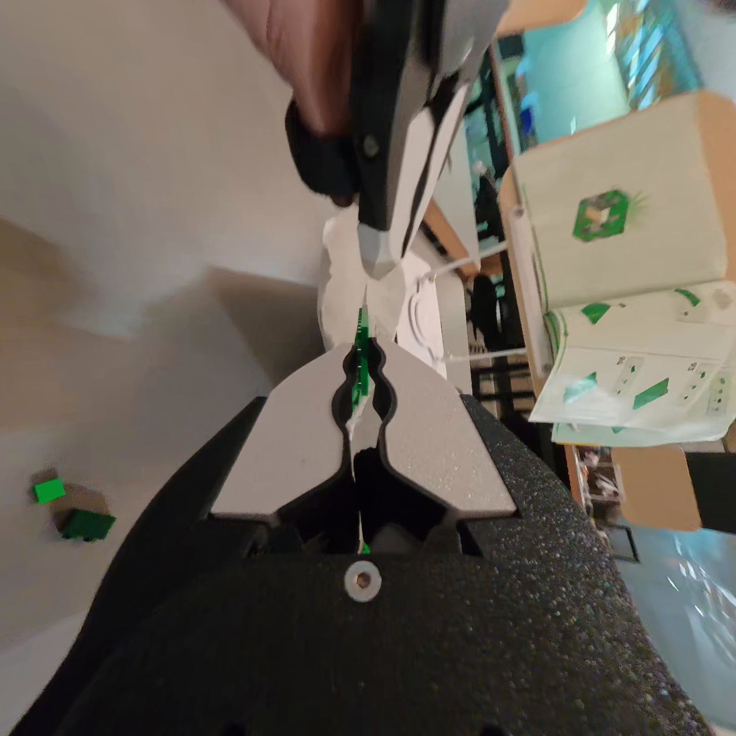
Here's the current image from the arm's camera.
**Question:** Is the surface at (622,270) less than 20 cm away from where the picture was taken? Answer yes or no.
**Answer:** no

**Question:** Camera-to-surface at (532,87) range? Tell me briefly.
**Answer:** Approximately 427 cm.

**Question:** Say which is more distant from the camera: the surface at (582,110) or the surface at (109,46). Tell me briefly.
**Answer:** It's the surface at (582,110).

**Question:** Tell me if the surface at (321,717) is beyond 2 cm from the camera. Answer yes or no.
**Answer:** yes

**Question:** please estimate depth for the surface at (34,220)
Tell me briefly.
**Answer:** Somewhere near 14 cm.

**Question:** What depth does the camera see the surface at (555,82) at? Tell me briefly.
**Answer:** About 412 cm from the camera.

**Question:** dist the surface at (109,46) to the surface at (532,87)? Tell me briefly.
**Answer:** 602 cm or so.

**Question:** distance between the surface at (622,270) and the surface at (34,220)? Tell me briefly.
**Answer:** Somewhere around 49 cm.

